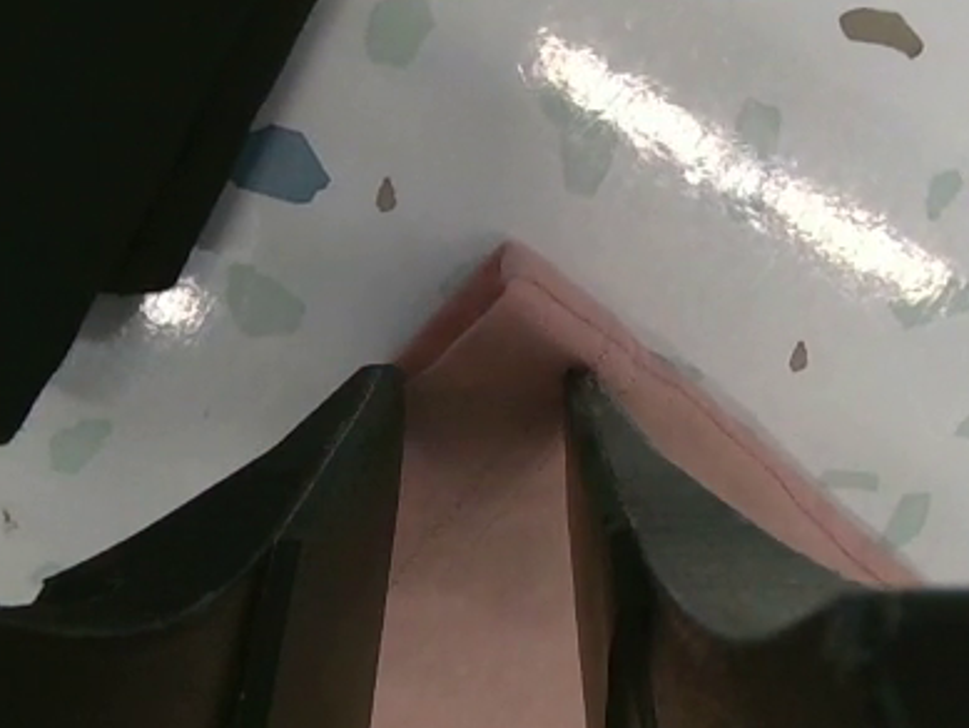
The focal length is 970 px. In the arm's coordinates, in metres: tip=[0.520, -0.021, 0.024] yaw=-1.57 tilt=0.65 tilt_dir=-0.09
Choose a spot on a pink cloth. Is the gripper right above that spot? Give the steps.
Pink cloth: at (494, 646)
Going straight down, the gripper lands at: (479, 383)
Error right in the image ≈ 0.002 m
Error up in the image ≈ -0.048 m
Image right, in the arm's axes = (cos(yaw), sin(yaw)) = (cos(-1.57), sin(-1.57)) = (0.001, -1.000)
Image up, in the arm's axes = (-sin(yaw), cos(yaw)) = (1.000, 0.001)
Move = error right * image right + error up * image up = 0.002 * (0.001, -1.000) + (-0.048) * (1.000, 0.001) = (-0.048, -0.002) m
New position = tip + move = (0.520, -0.021) + (-0.048, -0.002) = (0.472, -0.023) m
Distance to move = sqrt((-0.048)^2 + (-0.002)^2) = 0.048 m
Lined up (within 0.02 m)? 0.048 >= 0.02, so no
